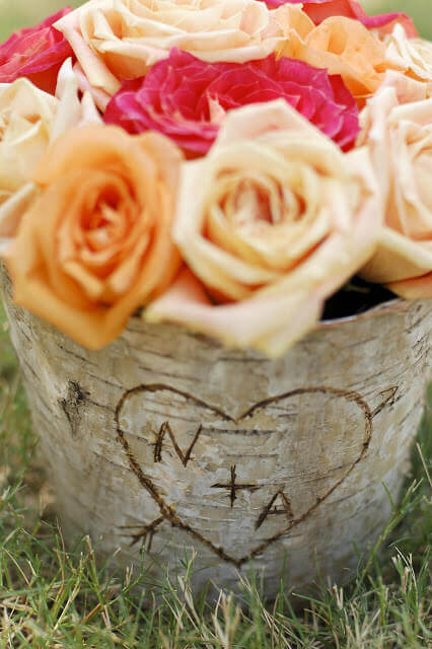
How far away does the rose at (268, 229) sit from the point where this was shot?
32.8 cm
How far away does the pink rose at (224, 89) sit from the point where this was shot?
37.0 cm
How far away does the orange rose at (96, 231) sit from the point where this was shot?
33.6 cm
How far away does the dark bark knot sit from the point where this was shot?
41.0 cm
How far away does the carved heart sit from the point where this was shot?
39.5 cm
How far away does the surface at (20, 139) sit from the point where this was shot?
36.4 cm
